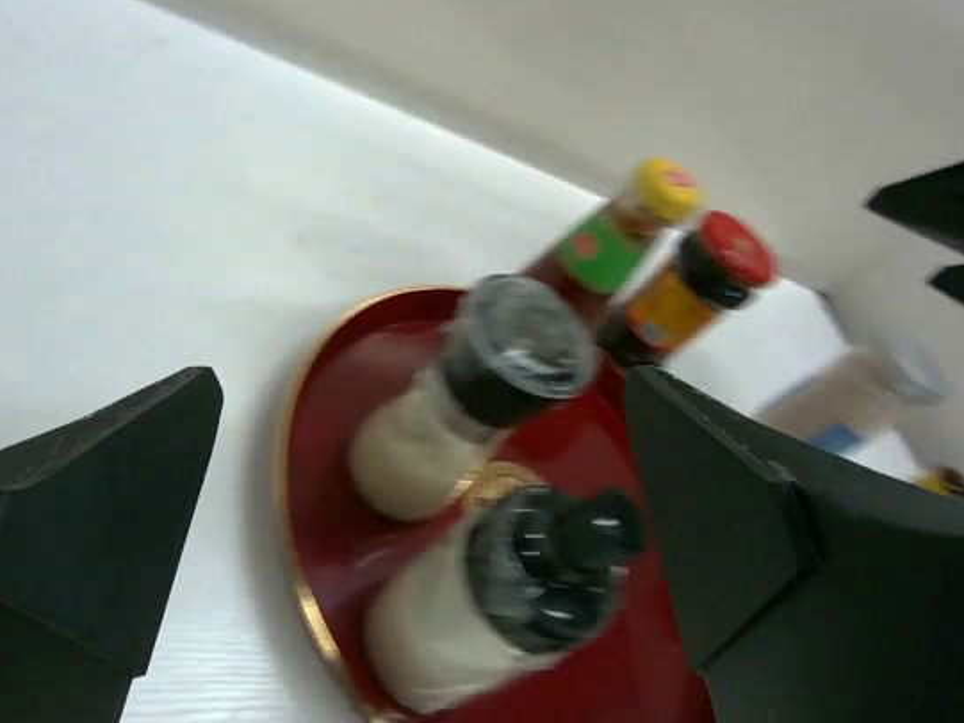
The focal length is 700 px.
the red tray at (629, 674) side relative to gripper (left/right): Right.
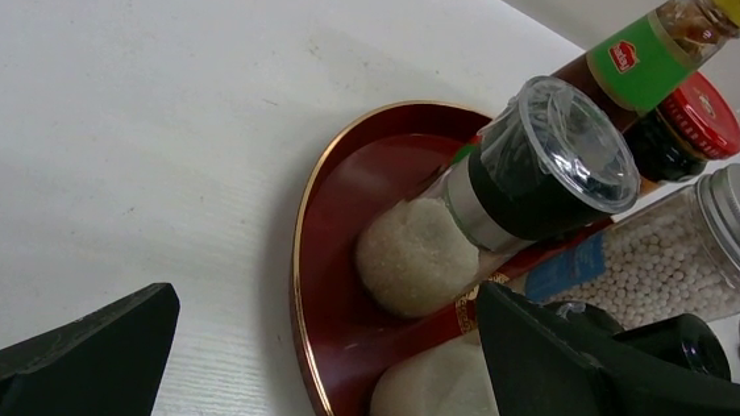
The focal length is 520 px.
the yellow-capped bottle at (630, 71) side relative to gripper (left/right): Right.
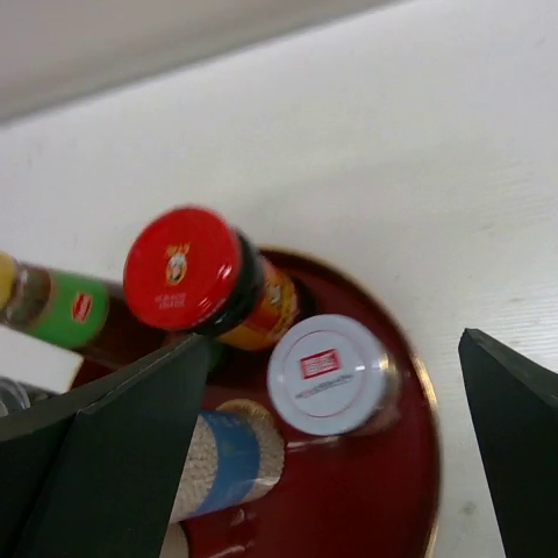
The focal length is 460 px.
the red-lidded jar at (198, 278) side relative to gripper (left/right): Left.
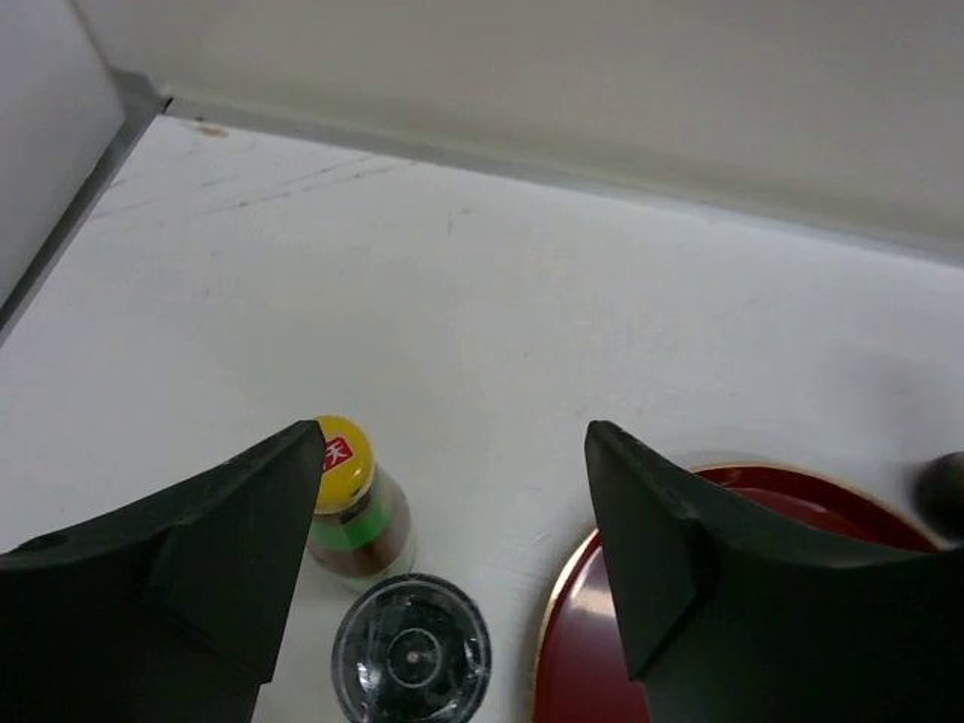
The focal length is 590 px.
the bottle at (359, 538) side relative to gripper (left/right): Left.
